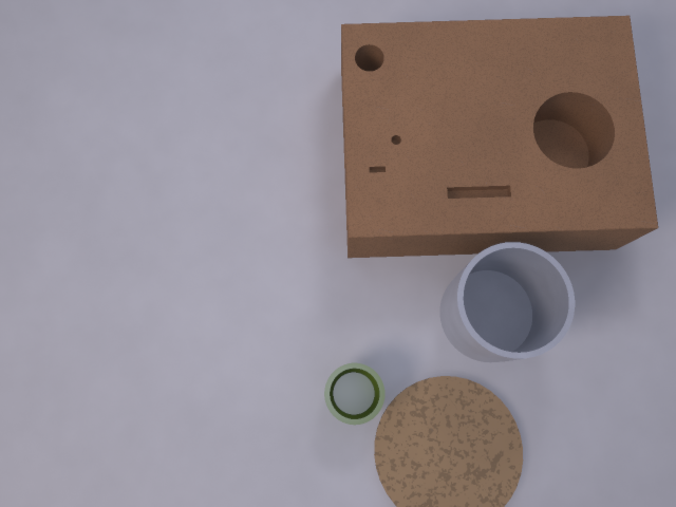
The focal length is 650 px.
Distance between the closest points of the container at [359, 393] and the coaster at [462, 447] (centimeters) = 0.7
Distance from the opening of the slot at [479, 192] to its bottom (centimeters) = 0.8
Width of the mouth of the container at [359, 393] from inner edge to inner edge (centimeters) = 3.3
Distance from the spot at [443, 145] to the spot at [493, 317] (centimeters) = 13.1
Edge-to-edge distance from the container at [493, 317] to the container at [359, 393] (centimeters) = 5.7
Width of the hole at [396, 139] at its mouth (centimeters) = 0.7
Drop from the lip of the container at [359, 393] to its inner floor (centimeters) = 2.8
